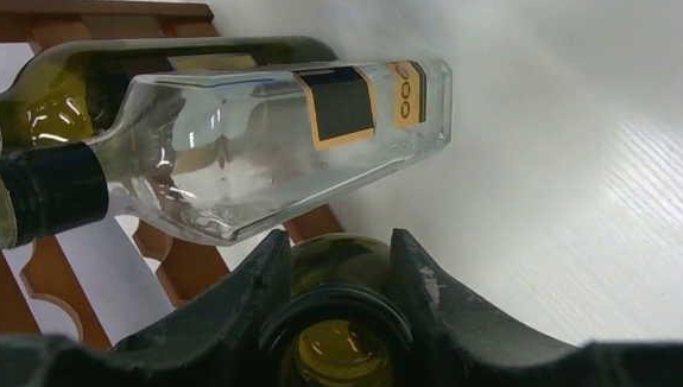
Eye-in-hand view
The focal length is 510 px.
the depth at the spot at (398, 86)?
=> 27.1 centimetres
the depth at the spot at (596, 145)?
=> 28.5 centimetres
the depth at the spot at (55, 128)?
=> 23.4 centimetres
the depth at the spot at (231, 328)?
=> 8.0 centimetres
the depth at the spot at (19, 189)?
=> 14.9 centimetres
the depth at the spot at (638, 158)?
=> 27.4 centimetres
